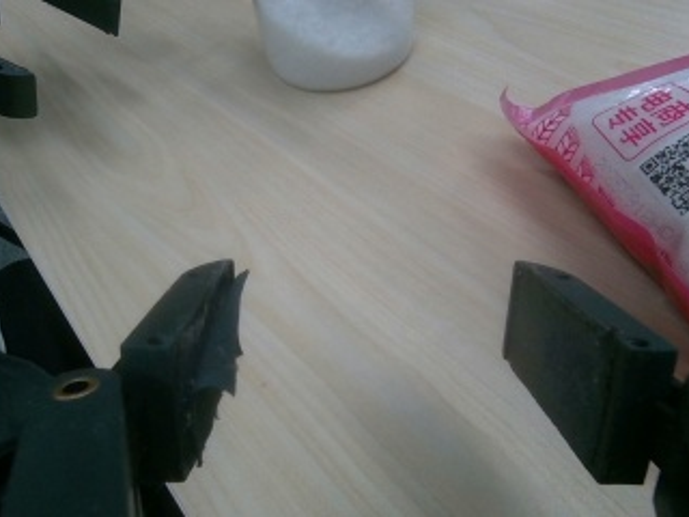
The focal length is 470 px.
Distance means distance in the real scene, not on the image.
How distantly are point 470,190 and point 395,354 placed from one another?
0.251ft

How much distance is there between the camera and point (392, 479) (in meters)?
0.13

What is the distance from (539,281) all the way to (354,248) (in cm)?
10.2

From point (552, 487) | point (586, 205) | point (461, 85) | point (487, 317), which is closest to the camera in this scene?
point (552, 487)

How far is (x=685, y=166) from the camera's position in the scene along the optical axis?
12.7 centimetres

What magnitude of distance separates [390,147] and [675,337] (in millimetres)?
126

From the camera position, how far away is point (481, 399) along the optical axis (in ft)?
0.46

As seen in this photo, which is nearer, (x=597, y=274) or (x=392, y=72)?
(x=597, y=274)

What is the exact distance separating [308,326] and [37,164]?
0.18m

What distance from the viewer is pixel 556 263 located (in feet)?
0.53

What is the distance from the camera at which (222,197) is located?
203 millimetres

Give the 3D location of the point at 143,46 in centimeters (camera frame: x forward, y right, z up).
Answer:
(29.7, -13.0, 13.8)

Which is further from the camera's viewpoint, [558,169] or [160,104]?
[160,104]

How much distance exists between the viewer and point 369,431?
13.7 cm

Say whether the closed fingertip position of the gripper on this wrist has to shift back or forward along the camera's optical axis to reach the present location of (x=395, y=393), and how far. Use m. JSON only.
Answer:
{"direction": "forward", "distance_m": 0.030}

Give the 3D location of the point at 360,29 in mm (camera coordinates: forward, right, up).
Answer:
(214, 7, 105)

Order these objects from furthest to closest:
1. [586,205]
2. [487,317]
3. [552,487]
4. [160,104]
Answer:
[160,104]
[586,205]
[487,317]
[552,487]

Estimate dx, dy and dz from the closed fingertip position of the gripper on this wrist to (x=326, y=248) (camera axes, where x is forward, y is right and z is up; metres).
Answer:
(0.067, -0.012, 0.010)

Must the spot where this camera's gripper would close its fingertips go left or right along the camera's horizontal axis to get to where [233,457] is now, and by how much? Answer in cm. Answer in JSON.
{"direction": "left", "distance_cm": 3.8}

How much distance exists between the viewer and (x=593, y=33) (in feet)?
0.79

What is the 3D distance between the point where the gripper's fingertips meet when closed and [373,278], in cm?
5.6

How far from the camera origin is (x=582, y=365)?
7.2 centimetres

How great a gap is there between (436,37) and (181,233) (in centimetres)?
17.4

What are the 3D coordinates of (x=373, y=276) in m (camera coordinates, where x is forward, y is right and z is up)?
(0.169, 0.010, -0.007)

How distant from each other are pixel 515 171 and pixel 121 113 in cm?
20.8

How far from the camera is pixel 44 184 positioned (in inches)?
8.87
